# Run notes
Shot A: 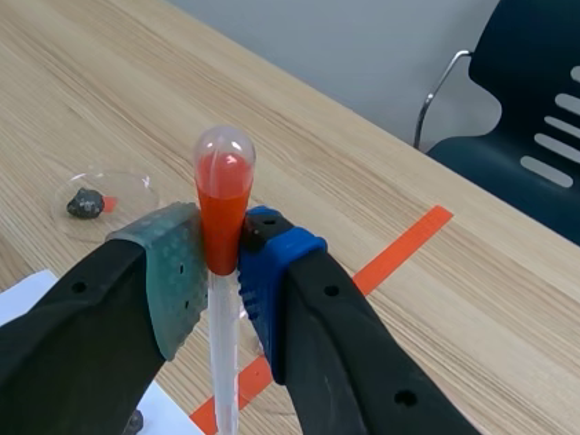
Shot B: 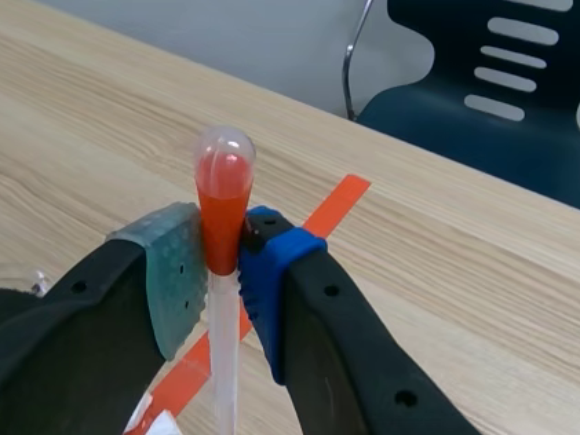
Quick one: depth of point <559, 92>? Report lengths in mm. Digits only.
924

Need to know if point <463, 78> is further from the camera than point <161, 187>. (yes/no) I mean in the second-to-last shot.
Yes

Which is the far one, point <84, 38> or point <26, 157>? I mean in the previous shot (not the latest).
point <84, 38>

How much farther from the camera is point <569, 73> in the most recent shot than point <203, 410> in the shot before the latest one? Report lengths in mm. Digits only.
530

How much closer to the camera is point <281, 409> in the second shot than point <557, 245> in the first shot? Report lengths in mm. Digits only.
245

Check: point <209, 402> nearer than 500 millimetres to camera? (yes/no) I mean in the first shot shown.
Yes

